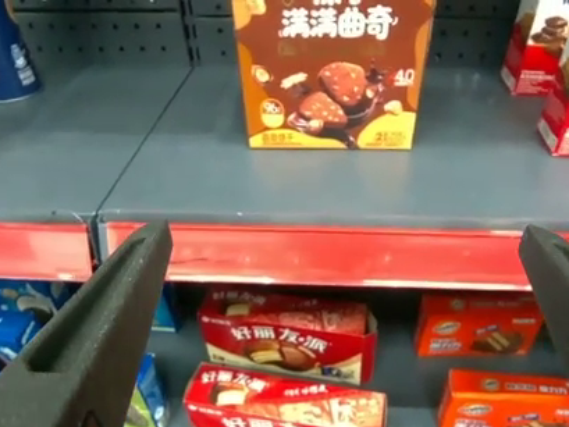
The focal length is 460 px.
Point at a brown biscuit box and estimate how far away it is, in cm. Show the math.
Location: (333, 53)
Opposite edges: (241, 74), (422, 74)
Size in the image = 422 - 241 = 181 px
True size ~ 13.2 cm
Distance = focal length * true size / size in the image = 460 * 13.2 / 181 = 33.5 cm
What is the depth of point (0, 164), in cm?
36.2
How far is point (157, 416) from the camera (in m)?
0.596
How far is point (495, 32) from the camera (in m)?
0.499
